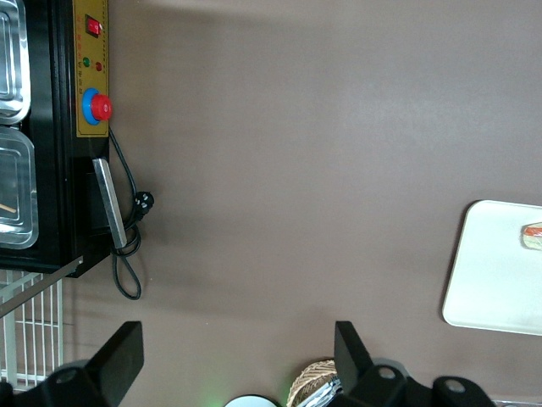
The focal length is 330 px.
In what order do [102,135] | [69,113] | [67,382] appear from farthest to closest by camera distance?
[102,135] → [69,113] → [67,382]

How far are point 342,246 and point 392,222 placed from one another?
102 mm

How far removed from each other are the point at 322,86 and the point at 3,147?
470 mm

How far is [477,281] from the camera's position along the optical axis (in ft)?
2.062

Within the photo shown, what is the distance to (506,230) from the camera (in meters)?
0.607

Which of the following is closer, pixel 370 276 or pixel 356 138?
pixel 356 138

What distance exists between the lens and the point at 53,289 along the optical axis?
2.149 ft

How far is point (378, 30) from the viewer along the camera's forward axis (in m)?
0.543

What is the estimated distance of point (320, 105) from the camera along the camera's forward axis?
1.874 ft

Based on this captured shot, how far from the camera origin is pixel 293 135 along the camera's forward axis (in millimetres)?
582

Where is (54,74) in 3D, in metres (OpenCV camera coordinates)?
(-0.292, -0.178, 0.435)

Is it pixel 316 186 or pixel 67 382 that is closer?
pixel 67 382

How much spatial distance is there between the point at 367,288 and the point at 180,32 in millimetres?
575

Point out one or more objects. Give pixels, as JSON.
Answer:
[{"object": "sandwich", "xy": [533, 236]}]

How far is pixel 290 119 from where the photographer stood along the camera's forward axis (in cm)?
57.7

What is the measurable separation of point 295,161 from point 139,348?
48.8 cm

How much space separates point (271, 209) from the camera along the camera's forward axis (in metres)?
0.612

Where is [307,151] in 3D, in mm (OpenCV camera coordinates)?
(62, -101, 588)
